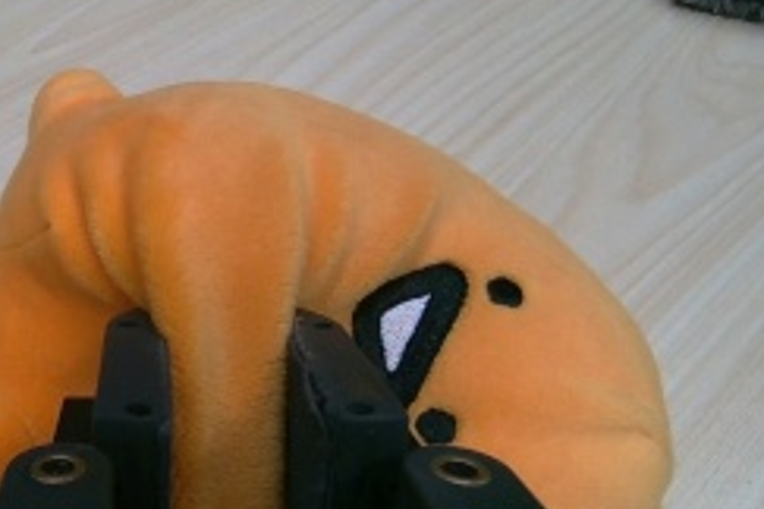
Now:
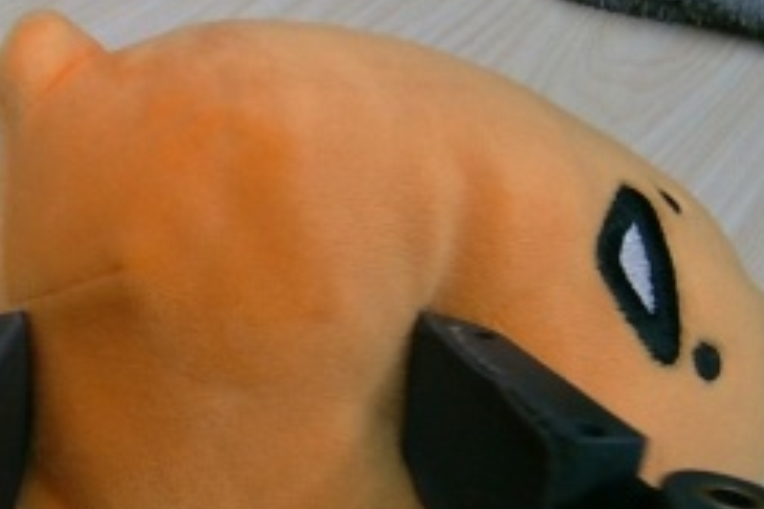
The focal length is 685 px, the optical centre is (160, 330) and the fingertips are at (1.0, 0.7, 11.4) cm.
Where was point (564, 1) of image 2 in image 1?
[676, 7]
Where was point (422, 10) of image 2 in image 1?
[530, 16]
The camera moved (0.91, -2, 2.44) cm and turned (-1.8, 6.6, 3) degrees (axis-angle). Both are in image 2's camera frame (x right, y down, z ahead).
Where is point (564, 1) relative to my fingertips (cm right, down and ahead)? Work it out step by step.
Match in image 1: (676, 7)
Lens distortion: small
Without the rotation = (676, 7) rotated by (1.8, -6.6, -3) degrees = (552, -18)
Disparity in y = -18 − 1 = -19 px
Pixels from centre = -18 − 330 = -348 px
Depth = (focal length × move down − pixels from centre × move ahead) / disparity = (685 × (-2) − (-348) × 2.44) / (-19) = (-1370 − (-849.12)) / (-19) = -520.88 / (-19) = 27.4 cm
Right of the camera ≈ 16.3 cm
Down from the camera ≈ -13.3 cm
From the fingertips = (right, down, depth) − fingertips = (16.3, -13.3, 27.4) − (1.0, 0.7, 11.4) = (15.3, -14.0, 16.0) cm
Would the fingertips close on that exact spot? no
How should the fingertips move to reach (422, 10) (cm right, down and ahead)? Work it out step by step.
Match in image 1: (530, 16)
Lens distortion: small, but the shift is too small to rely on once the turn is undone
Estimated depth ≈ 26.3 cm
Right of the camera ≈ 10.2 cm
Down from the camera ≈ -12.4 cm
From the fingertips = (right, down, depth) − fingertips = (10.2, -12.4, 26.3) − (1.0, 0.7, 11.4) = (9.2, -13.1, 14.9) cm
Would the fingertips close on that exact spot? no
